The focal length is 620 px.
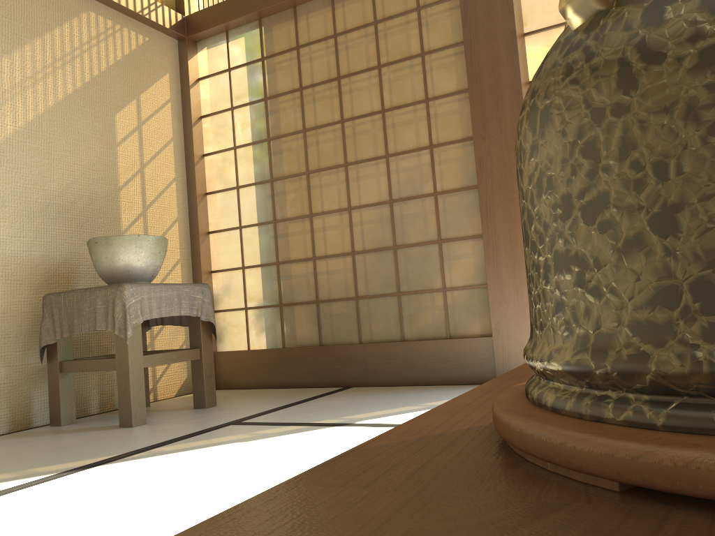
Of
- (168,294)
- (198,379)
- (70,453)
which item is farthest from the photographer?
(198,379)

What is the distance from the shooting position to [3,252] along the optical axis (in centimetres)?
279

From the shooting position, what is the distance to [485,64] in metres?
3.02

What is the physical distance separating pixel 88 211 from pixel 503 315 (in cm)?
217

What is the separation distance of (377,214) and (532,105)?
318 centimetres

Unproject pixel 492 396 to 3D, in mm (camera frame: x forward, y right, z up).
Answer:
(329, 72, -69)

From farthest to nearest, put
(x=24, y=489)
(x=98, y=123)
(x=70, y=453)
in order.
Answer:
1. (x=98, y=123)
2. (x=70, y=453)
3. (x=24, y=489)

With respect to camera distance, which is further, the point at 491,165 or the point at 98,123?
the point at 98,123

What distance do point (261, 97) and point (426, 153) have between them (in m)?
1.16

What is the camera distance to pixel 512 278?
2.93 m

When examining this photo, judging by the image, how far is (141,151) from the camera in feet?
11.8

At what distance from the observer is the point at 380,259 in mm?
3360

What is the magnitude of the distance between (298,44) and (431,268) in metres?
1.56

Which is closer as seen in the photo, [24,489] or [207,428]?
[24,489]

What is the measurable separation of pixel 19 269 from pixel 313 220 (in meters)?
1.51

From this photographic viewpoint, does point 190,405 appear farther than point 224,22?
No

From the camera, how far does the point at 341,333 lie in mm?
3461

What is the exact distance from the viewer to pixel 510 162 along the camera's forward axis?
2949 mm

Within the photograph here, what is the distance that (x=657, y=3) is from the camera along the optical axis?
0.17 m

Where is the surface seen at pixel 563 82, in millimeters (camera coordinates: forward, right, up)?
(192, 64, 58)

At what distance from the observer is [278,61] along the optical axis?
371 cm

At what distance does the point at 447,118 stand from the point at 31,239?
6.95 feet

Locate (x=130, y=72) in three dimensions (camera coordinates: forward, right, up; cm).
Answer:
(358, -131, 113)
